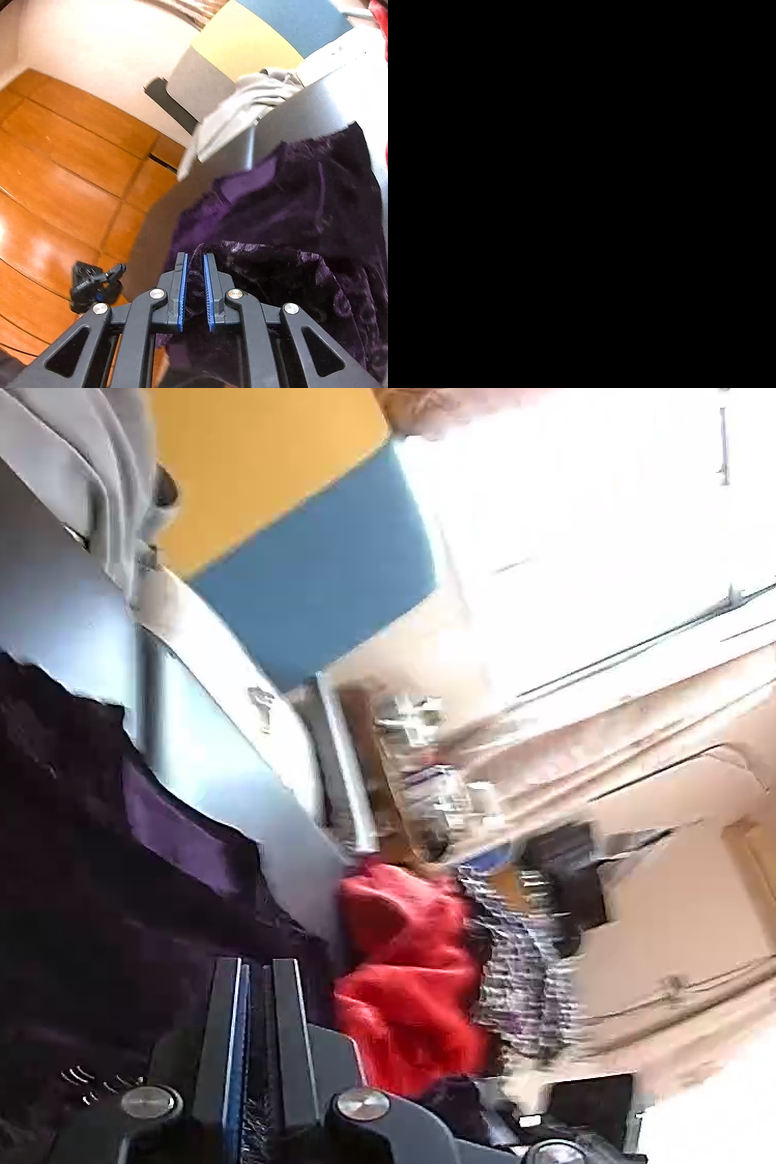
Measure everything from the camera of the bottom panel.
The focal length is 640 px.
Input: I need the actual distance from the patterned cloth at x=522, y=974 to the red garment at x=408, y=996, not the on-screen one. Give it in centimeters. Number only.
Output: 17.1
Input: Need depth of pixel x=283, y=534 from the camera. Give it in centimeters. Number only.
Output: 104.9
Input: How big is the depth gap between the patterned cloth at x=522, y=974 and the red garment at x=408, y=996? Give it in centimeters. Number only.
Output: 10.2
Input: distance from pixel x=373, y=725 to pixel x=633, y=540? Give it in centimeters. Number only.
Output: 98.0
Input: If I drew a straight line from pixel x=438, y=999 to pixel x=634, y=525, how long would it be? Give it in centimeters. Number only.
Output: 160.1
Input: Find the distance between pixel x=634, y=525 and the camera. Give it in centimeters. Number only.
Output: 170.4
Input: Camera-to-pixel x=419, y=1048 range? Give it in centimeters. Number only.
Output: 61.4
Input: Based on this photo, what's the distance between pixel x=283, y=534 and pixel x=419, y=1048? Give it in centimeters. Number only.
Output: 84.6
